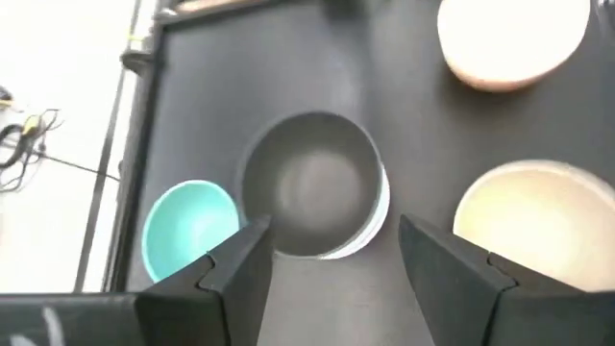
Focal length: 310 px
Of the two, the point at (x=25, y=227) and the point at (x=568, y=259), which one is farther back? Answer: The point at (x=25, y=227).
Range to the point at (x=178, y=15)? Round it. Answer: 62 centimeters.
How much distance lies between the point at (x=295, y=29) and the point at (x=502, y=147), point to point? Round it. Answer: 38 centimeters.
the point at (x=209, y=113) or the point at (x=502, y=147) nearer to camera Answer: The point at (x=502, y=147).
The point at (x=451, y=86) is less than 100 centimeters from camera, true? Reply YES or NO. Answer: YES.
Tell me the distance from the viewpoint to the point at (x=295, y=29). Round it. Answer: 54 centimeters.
